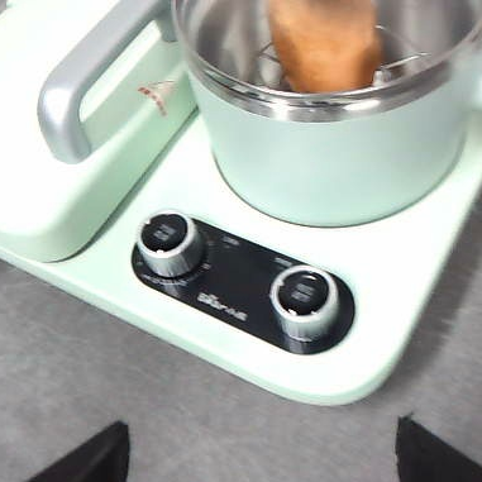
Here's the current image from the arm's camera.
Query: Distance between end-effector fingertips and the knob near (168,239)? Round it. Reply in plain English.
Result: The knob near (168,239) is 20 centimeters away.
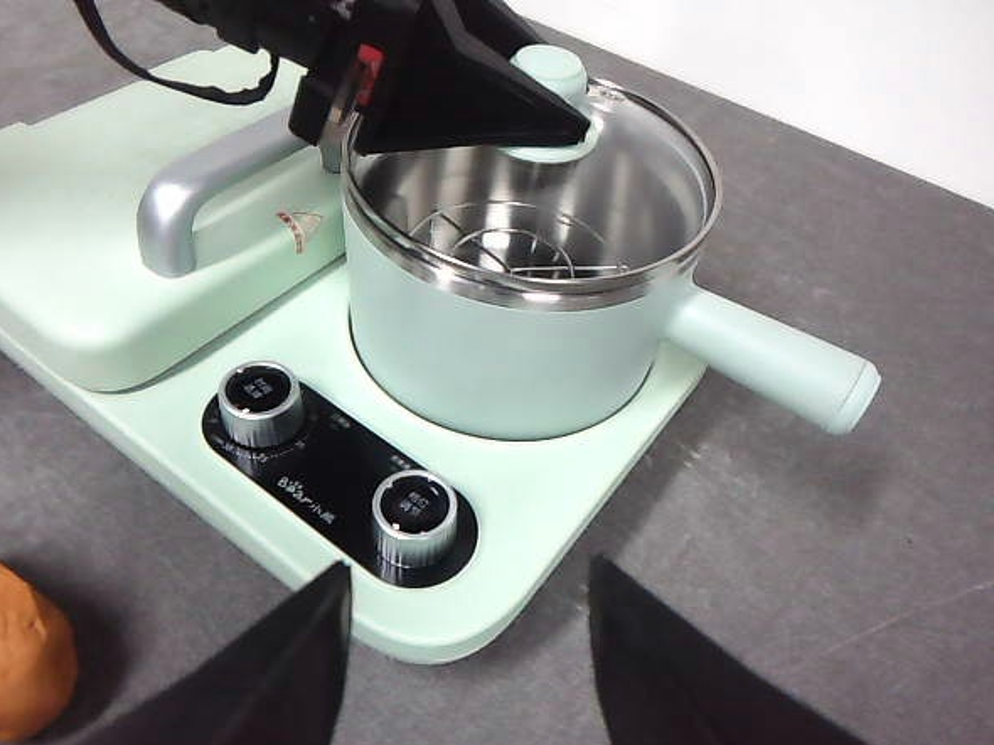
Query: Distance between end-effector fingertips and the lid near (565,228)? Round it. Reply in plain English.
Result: The lid near (565,228) is 28 centimeters away.
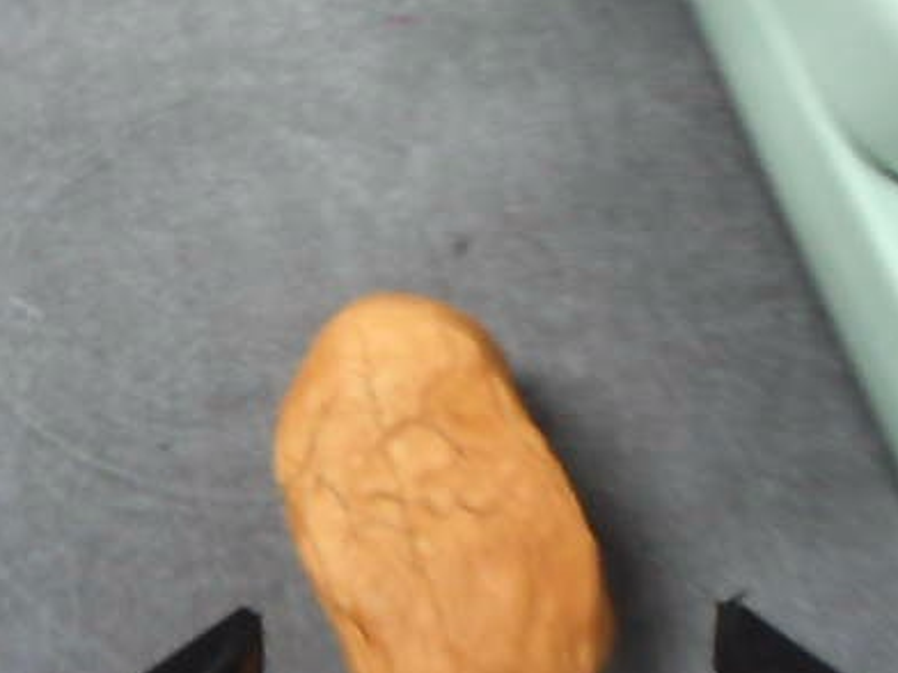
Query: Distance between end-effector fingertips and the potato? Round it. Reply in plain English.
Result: The potato is 5 centimeters away.
